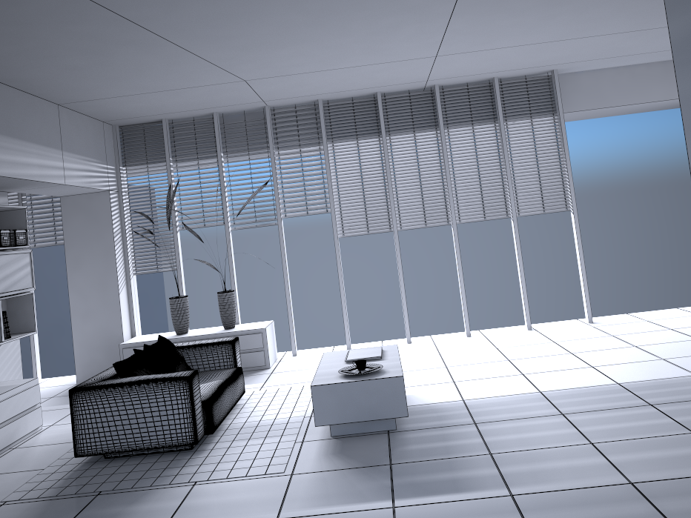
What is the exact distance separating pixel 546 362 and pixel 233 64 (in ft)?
13.1

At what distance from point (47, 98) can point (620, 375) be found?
5.80 metres

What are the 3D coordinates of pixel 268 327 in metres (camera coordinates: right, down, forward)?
(-0.88, 0.78, 7.60)

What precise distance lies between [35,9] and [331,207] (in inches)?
173

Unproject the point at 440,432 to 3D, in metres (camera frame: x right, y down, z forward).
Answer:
(0.65, 1.16, 4.59)

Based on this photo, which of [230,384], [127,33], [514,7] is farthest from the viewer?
[230,384]

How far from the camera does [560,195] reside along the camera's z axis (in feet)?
25.9

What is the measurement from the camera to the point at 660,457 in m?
3.72

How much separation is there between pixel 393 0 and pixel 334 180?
357cm

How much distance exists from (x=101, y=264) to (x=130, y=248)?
443 mm

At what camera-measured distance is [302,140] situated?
800cm

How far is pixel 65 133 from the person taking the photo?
6.71 m

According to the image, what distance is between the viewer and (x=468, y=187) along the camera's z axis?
7936 mm

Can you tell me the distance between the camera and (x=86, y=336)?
308 inches

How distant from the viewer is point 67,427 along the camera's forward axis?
5.92 metres

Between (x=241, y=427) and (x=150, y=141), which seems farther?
(x=150, y=141)

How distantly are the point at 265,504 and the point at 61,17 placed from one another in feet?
10.8

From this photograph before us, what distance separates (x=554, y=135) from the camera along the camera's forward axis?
25.8 feet

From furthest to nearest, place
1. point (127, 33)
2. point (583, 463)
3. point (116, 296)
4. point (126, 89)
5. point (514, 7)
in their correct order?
point (116, 296) → point (126, 89) → point (514, 7) → point (127, 33) → point (583, 463)

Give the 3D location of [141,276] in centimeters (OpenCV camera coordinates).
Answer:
(-595, 48, 1920)

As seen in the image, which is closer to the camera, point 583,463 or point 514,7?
point 583,463

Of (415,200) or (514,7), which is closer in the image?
(514,7)

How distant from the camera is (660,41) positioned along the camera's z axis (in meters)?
6.85
